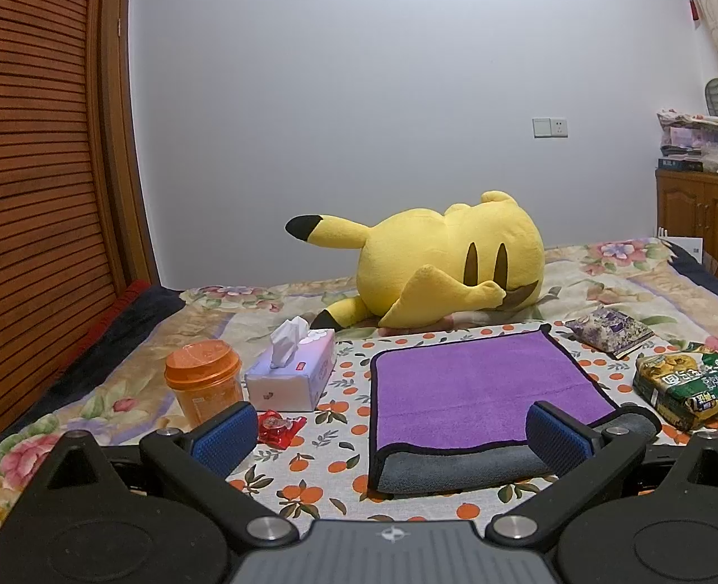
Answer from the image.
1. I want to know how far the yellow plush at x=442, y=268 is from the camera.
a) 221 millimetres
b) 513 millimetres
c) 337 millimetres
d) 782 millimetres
d) 782 millimetres
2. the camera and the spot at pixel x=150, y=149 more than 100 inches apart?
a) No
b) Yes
a) No
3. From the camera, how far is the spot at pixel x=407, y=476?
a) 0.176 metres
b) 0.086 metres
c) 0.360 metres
c) 0.360 metres
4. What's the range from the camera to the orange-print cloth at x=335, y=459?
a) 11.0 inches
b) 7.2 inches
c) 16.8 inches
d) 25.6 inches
c) 16.8 inches
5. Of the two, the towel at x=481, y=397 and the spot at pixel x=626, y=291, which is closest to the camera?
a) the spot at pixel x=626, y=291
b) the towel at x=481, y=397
b) the towel at x=481, y=397
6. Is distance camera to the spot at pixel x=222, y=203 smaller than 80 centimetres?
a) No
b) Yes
a) No
